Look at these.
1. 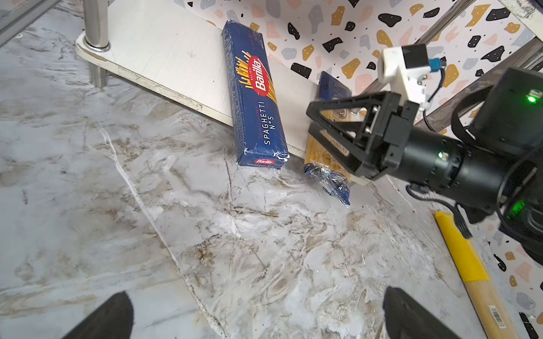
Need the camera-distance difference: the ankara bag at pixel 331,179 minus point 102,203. About 3.8 inches.
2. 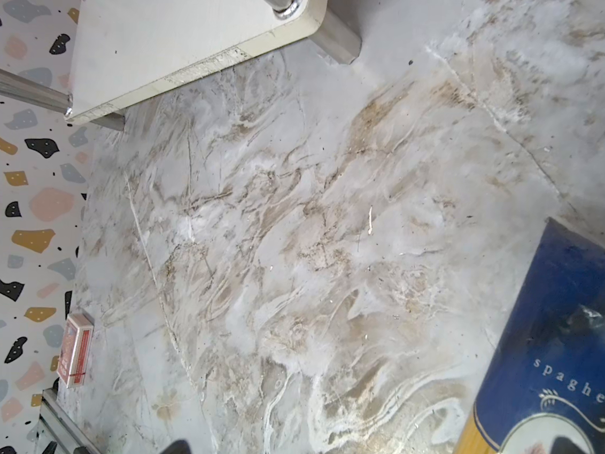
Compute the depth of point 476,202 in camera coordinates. About 7.9 inches.
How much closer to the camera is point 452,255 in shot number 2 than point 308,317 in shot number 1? 6.1 inches.
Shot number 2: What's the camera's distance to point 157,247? About 19.3 inches.
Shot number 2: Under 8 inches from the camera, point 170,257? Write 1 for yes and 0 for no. 0
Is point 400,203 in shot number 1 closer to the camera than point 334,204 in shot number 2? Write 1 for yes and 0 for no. 0
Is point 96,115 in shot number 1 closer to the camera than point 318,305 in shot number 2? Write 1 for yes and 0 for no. 0
